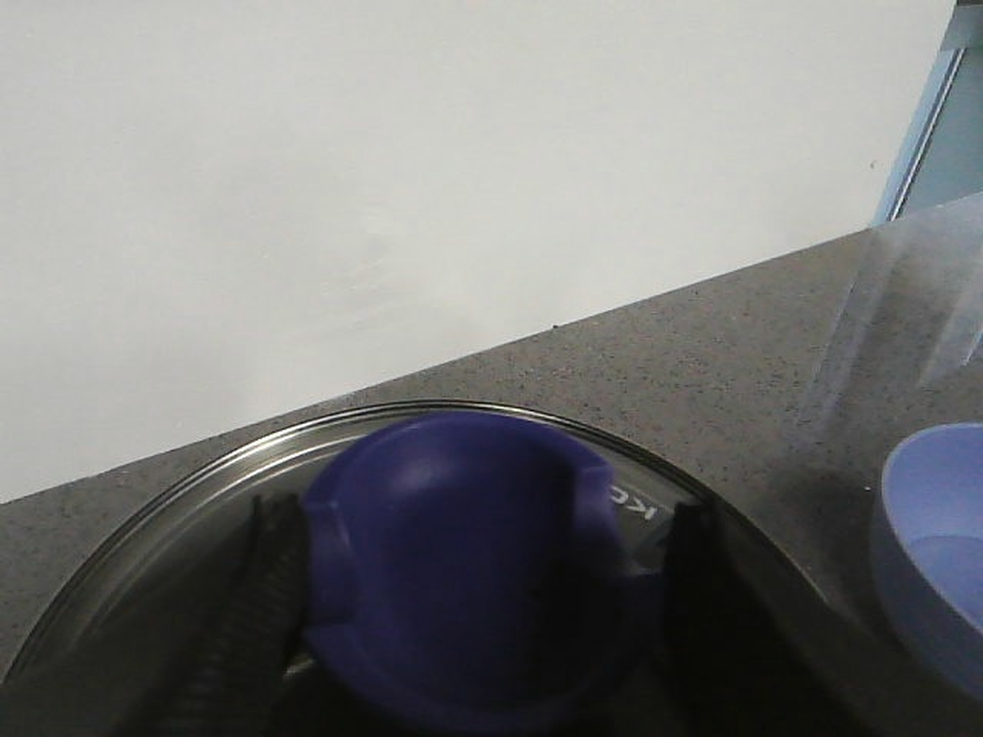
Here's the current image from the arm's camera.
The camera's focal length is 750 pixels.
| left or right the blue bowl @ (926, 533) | Right. |
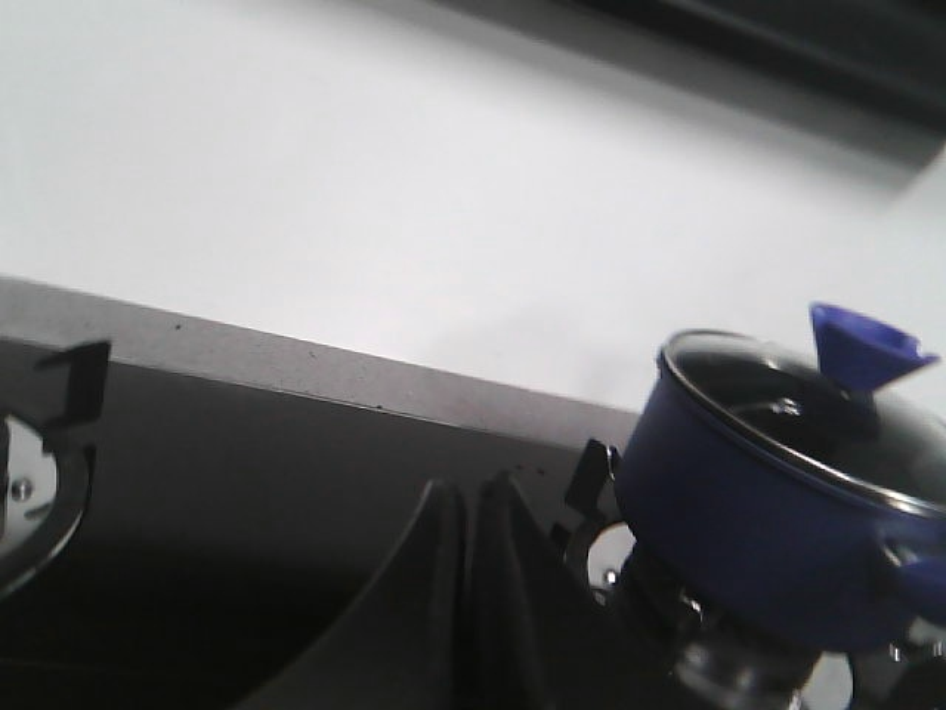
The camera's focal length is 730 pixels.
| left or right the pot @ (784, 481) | Right. |
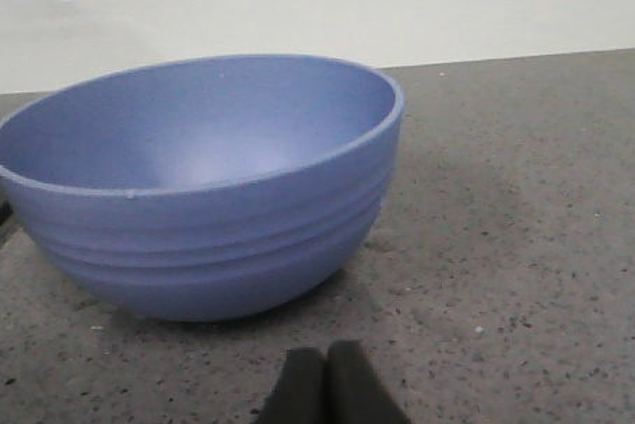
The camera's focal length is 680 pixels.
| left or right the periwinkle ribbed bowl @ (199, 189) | Left. |
